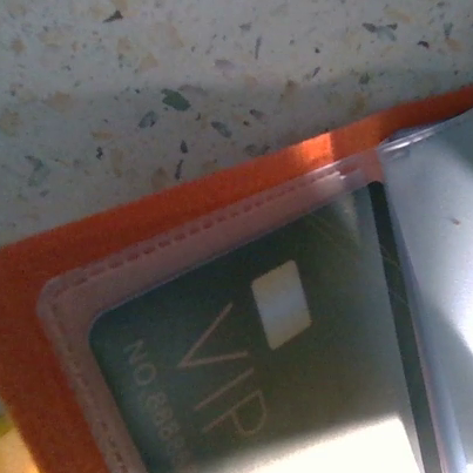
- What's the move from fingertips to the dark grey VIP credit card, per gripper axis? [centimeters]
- left by 0.4 cm, up by 3.8 cm, back by 1.5 cm
